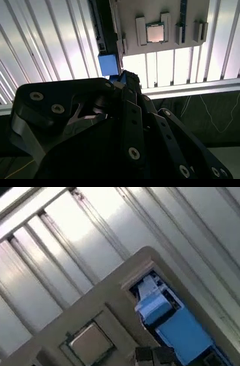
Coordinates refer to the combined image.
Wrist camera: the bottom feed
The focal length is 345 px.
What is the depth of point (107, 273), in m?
0.35
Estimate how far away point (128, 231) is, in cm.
35.2
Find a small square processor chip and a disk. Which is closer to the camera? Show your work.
Small square processor chip: at (90, 343), depth ≈ 32.9 cm
Disk: at (175, 329), depth ≈ 19.0 cm
Depths: 19.0 < 32.9
Closer to the camera: disk
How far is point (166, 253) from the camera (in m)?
0.35
